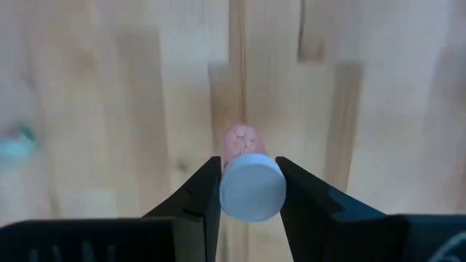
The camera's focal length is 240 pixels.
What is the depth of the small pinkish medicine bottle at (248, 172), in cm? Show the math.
Actual span: about 2.1 cm
Edge pixels: (223, 172), (281, 172)
Span in pixels = 281 - 223 = 58 px
Depth = focal length * actual span / span in pixels = 240 * 2.1 / 58 = 8.7 cm
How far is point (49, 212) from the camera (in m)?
0.184
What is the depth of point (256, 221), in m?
0.087
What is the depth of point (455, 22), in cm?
14.1
